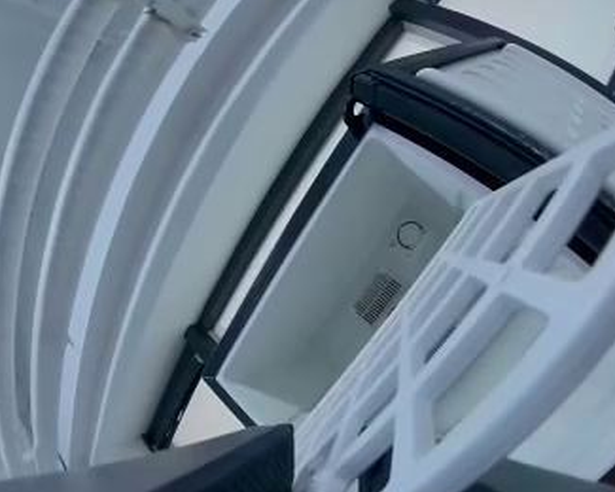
Camera distance of the spot at pixel (241, 228)? Roughly is fine.
116 centimeters

Camera distance of the spot at pixel (267, 129)? Roughly is fine.
96 centimeters

Camera distance of the spot at pixel (197, 86)? Roughly is fine.
91 centimeters

Camera distance of the spot at pixel (110, 398)? Roughly is fine.
117 centimeters

Camera distance of the spot at pixel (86, 364)? Roughly is fine.
111 centimeters

Camera distance of the spot at pixel (116, 171)? Roughly is fine.
83 centimeters

